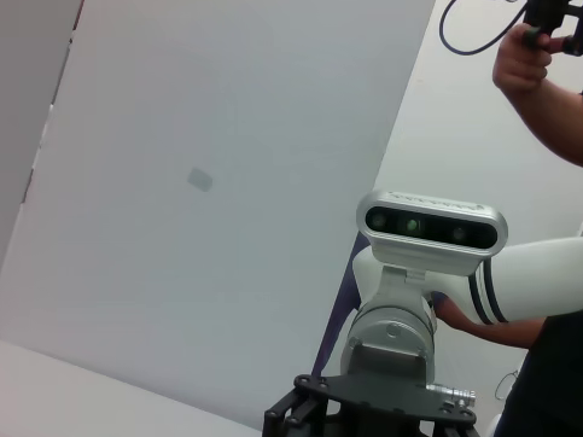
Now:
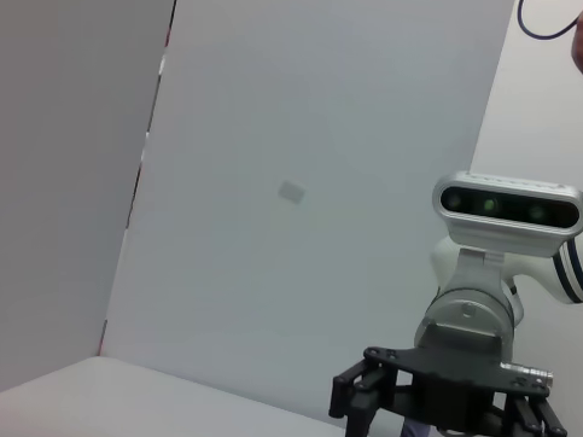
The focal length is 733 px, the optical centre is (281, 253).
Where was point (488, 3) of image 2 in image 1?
[407, 7]
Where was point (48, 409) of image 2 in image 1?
out of view
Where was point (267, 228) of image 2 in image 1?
[172, 215]
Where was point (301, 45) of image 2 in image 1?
[219, 30]
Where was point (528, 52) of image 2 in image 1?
[446, 66]
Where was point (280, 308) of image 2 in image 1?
[181, 298]
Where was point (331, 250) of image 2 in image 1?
[237, 242]
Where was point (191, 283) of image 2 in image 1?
[88, 266]
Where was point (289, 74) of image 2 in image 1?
[205, 58]
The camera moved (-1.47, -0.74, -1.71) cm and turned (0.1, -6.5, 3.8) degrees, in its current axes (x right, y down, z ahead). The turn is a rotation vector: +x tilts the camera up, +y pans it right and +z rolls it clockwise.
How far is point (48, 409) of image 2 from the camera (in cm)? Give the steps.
Same point in image 1: out of view, so can't triangulate
Depth by eye ≈ 75.3 cm
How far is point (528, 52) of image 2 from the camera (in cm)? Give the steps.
Same point in image 1: (446, 66)
Lens distortion: small
Corrected for the turn = (446, 66) rotated by (-0.1, 6.5, -3.8) degrees = (523, 48)
Parallax in x = 523 − 528 = -5 px, too small to triangulate
Depth by eye ≈ 193.0 cm
